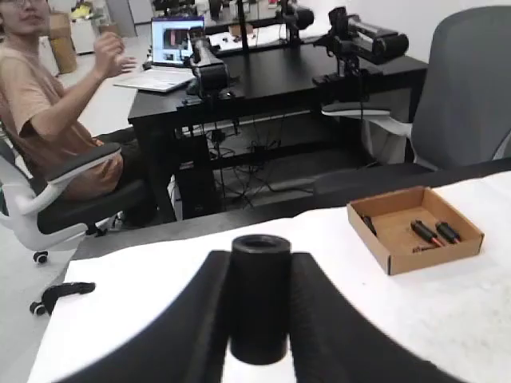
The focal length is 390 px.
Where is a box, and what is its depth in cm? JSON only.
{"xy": [415, 255], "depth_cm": 58.4}
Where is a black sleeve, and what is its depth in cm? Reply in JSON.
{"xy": [259, 306], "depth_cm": 10.6}
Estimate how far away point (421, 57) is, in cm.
159.6
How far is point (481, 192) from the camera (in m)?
0.76
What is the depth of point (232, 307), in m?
0.11
